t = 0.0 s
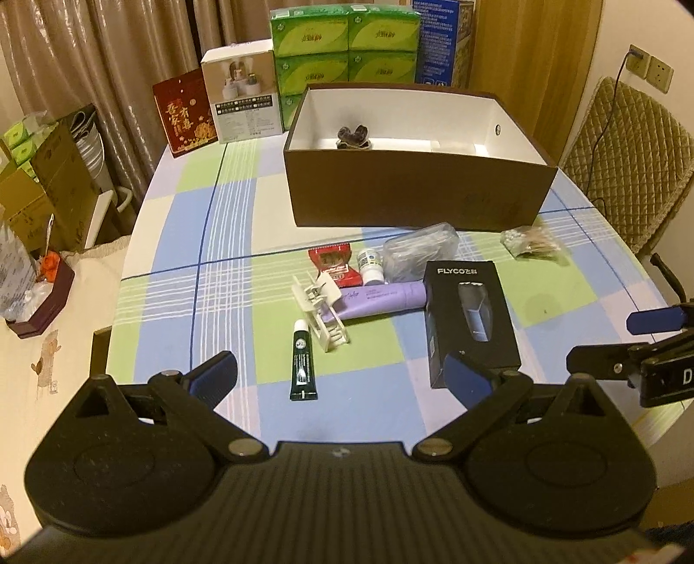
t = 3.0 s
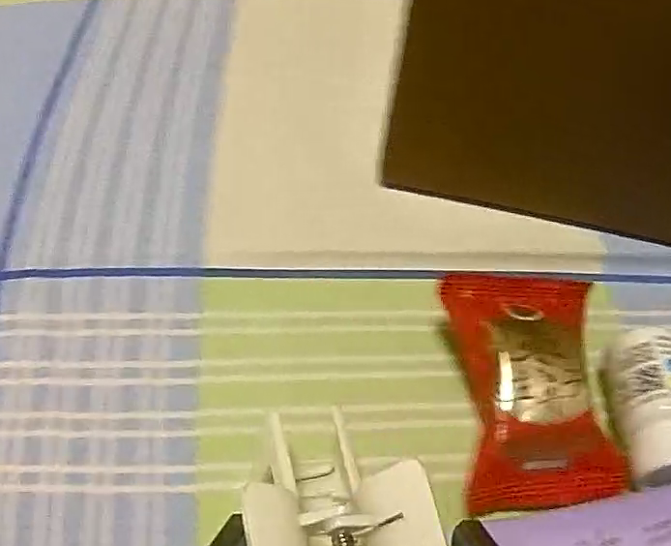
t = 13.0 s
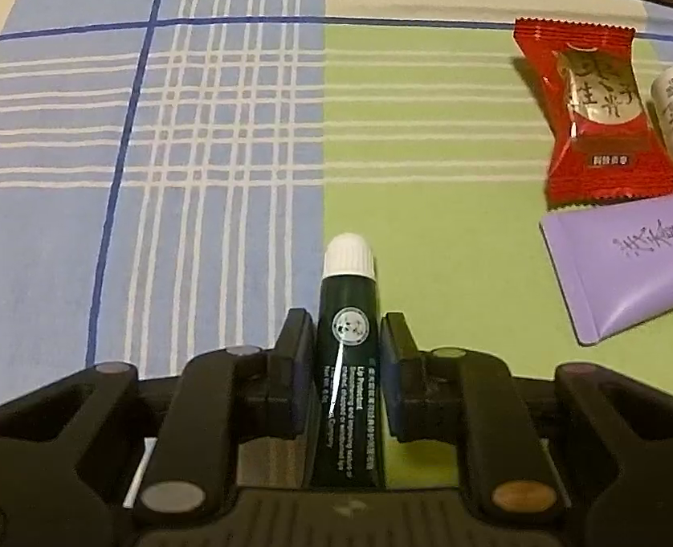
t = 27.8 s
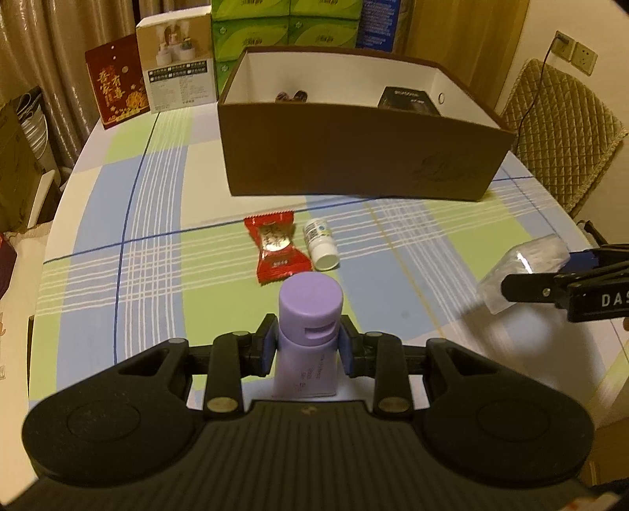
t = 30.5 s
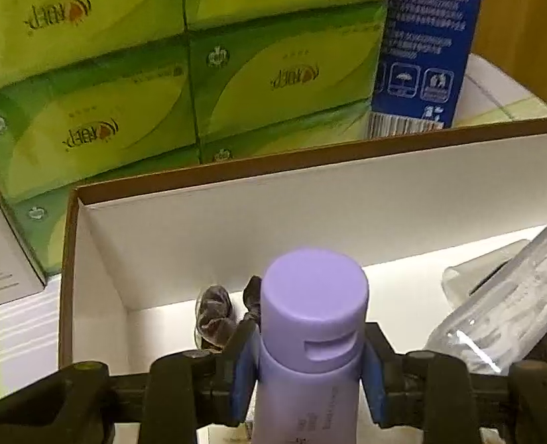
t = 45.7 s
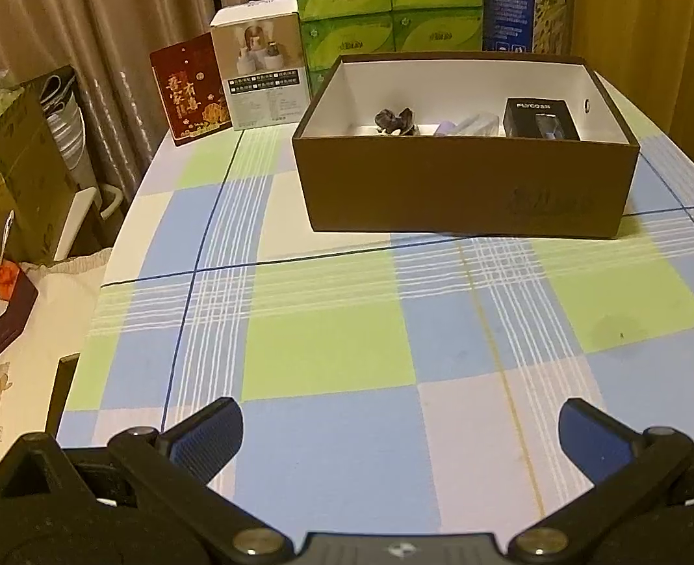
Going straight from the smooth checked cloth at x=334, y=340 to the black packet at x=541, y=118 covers 36.5 centimetres.
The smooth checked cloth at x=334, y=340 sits 44.0 centimetres from the camera.
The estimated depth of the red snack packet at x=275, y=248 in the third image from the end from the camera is 27.0 centimetres.
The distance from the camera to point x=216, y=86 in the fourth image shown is 47.0 centimetres.
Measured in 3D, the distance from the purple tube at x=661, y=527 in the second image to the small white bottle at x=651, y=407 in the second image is 3.9 centimetres.
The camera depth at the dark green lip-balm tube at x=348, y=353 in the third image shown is 13.0 centimetres.
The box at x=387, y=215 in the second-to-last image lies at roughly 30.8 centimetres from the camera.
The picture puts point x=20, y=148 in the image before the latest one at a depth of 25.9 centimetres.
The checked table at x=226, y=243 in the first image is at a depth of 41.9 centimetres.
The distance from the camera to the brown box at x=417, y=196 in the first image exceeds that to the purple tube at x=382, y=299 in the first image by 5.0 centimetres.
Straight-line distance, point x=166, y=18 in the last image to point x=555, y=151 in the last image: 153.1 centimetres.
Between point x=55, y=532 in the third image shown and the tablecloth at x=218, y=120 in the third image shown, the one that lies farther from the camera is the tablecloth at x=218, y=120 in the third image shown.
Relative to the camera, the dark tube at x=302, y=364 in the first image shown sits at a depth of 30.2 centimetres.
